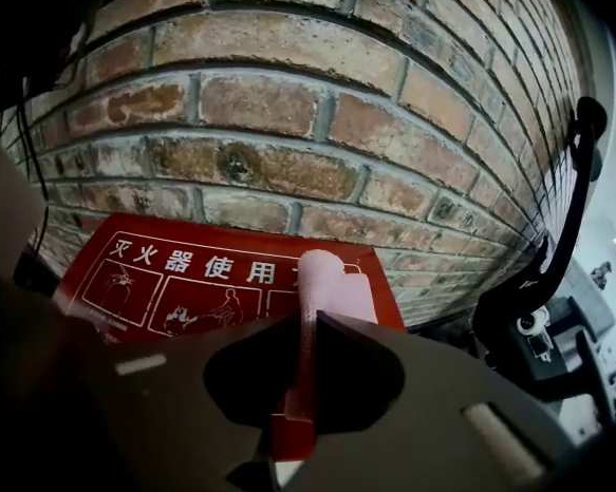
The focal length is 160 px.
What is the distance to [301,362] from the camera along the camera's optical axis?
99 millimetres

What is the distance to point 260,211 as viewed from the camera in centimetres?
17.9

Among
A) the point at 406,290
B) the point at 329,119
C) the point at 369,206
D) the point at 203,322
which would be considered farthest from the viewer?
the point at 406,290

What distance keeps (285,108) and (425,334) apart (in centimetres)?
105.6

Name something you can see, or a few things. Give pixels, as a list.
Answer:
- cloth [327, 286]

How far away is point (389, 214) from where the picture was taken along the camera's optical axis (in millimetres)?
197

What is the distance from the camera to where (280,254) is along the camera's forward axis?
157 millimetres

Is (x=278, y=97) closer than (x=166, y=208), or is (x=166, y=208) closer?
(x=278, y=97)

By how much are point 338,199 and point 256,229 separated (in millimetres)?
107

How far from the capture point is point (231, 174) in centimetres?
14.7

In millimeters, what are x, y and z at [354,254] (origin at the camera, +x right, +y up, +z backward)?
(55, -11, -185)

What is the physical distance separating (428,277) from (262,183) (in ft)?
1.340

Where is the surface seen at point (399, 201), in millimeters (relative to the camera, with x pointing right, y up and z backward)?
(118, 57, -183)

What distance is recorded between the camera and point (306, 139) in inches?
5.17

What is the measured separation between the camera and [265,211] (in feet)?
0.590

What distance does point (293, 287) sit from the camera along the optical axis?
0.135 metres

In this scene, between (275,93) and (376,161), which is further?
(376,161)

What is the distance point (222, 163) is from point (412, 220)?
252mm
